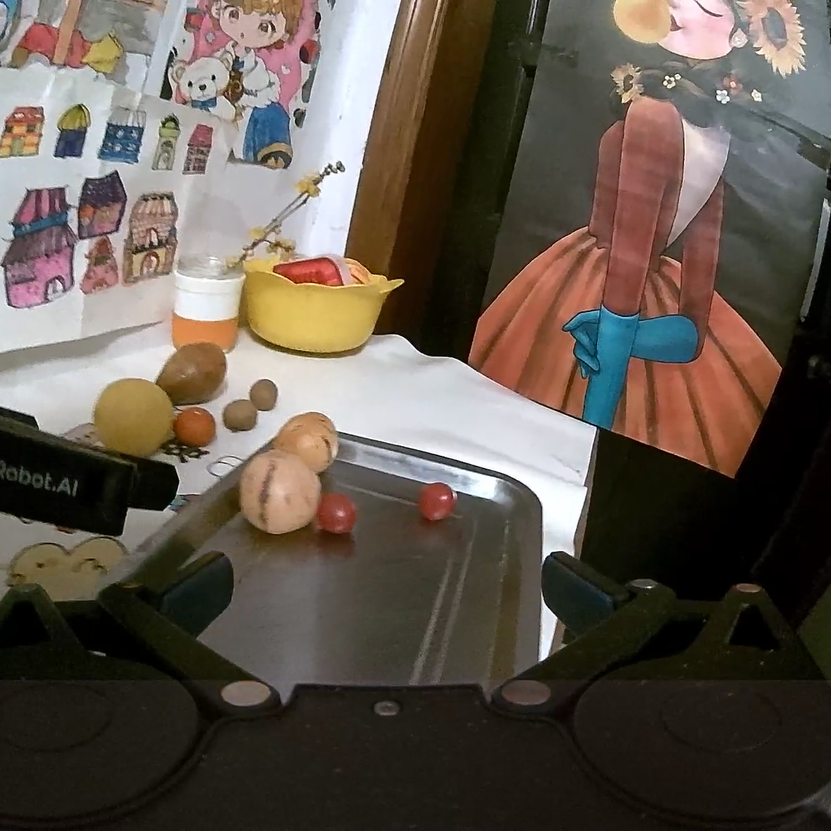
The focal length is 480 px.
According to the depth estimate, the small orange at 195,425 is thirteen inches from the camera.
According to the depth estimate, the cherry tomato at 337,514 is eleven inches from the camera.
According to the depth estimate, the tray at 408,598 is ten inches from the camera.
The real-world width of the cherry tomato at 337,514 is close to one inch.
